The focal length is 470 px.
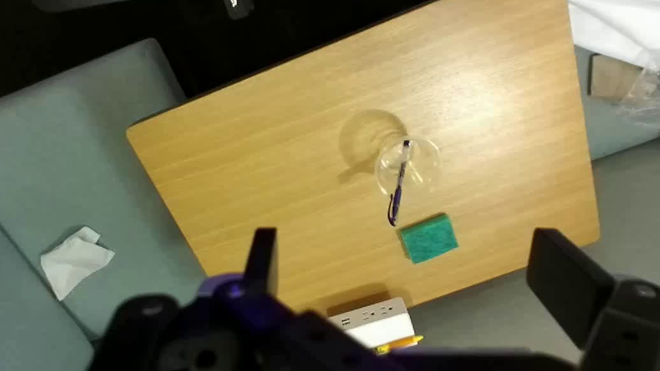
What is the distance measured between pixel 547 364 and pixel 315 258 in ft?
2.279

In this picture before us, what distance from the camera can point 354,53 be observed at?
648mm

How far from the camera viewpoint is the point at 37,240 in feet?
3.221

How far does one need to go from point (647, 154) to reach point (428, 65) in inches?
28.30

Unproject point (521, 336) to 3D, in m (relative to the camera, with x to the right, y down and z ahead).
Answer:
(0.323, 0.256, 0.796)

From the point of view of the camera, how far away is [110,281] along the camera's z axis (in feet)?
3.418

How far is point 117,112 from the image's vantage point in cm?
89.5

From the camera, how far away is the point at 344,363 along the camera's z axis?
84 mm

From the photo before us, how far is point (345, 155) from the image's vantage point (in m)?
0.708

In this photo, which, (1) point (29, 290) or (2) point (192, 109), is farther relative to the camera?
(1) point (29, 290)

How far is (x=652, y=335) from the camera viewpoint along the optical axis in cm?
9.3

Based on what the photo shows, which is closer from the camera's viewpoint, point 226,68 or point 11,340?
point 11,340

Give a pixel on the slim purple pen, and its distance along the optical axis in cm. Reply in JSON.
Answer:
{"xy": [397, 193], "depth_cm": 73.1}

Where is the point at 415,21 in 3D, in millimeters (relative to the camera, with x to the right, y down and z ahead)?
(115, -221, 639)

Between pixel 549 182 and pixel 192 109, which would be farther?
pixel 549 182

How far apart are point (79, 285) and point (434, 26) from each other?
92.7 centimetres

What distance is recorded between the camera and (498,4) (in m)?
0.642

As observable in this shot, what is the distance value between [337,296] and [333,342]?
0.749m
